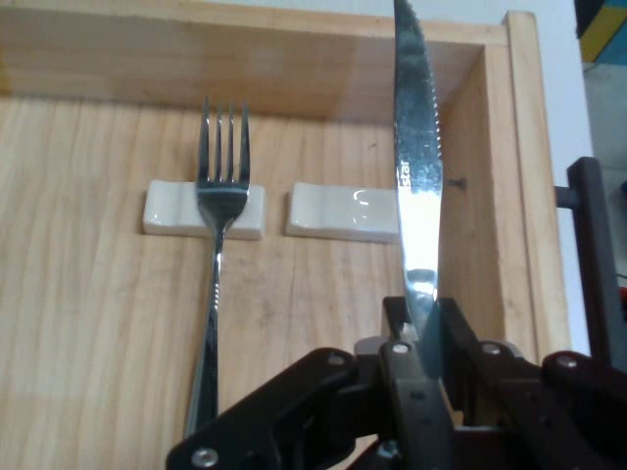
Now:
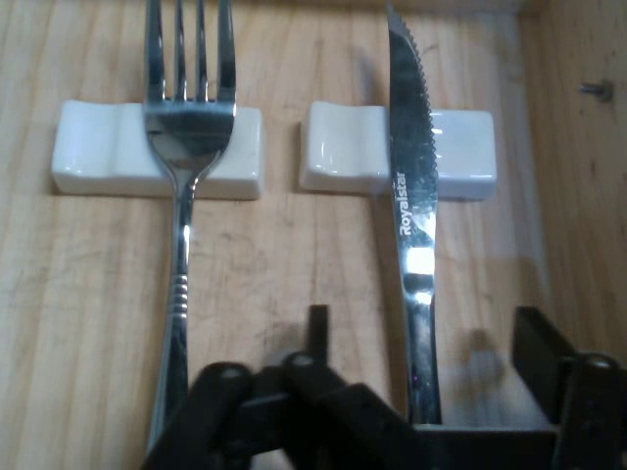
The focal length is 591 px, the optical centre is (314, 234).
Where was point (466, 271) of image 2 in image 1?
[384, 287]
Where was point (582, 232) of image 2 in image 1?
[449, 266]
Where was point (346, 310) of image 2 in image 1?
[310, 308]
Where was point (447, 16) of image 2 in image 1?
[384, 125]
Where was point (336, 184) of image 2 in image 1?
[307, 232]
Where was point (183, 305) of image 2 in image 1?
[216, 301]
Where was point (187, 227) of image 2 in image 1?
[219, 256]
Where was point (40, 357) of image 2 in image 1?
[134, 328]
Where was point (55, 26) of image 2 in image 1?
[141, 130]
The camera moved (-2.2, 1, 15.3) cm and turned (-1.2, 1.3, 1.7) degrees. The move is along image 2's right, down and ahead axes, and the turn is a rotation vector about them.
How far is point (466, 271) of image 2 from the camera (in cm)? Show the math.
Match in image 1: (384, 287)
Lens distortion: small
Corrected for the turn = (384, 287) rotated by (1.2, -1.3, -1.7) degrees = (372, 273)
Disparity in x = 372 − 466 = -94 px
Pixels from centre = 372 − 314 = 58 px
Depth = (focal length × move right − pixels from centre × move ahead) ÷ disparity = (591 × (-2.2) − 58 × 15.3) ÷ (-94) = (-1300.2 − 887.4) ÷ (-94) = -2187.6 ÷ (-94) = 23.3 cm
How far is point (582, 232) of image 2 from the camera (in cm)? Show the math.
Match in image 1: (449, 266)
Lens distortion: small
Corrected for the turn = (449, 266) rotated by (1.2, -1.3, -1.7) degrees = (436, 250)
Disparity in x = 436 − 582 = -146 px
Pixels from centre = 436 − 314 = 122 px
Depth = (focal length × move right − pixels from centre × move ahead) ÷ disparity = (591 × (-2.2) − 122 × 15.3) ÷ (-146) = (-1300.2 − 1866.6) ÷ (-146) = -3166.8 ÷ (-146) = 21.7 cm
